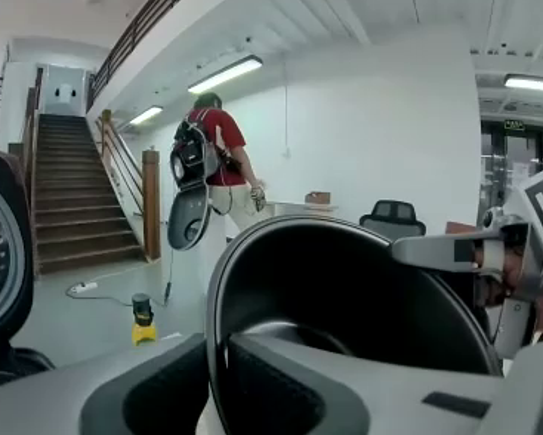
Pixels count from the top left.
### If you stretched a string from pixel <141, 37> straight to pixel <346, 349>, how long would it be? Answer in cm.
About 380 cm.

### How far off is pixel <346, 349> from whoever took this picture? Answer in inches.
It's 7 in away.

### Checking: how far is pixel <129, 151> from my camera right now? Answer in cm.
It's roughly 265 cm from the lens.

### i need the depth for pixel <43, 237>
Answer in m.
Around 1.59 m.

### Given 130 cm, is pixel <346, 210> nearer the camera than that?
nope

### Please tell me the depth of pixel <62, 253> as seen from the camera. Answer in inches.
Roughly 65 in from the viewpoint.

